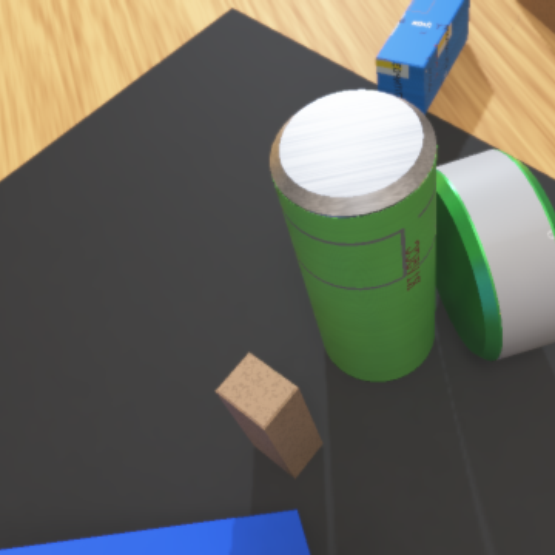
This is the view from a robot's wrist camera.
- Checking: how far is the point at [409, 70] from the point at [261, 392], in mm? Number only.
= 214
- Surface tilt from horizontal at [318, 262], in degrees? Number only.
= 90
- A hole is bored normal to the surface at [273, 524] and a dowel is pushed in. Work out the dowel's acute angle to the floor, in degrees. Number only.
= 53
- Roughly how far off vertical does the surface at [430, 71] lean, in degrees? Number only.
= 1
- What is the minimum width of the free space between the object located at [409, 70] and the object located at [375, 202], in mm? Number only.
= 119
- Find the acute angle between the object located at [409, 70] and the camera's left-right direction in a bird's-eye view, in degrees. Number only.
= 61
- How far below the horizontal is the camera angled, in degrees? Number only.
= 56
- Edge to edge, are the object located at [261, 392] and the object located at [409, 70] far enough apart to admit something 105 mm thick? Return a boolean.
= True
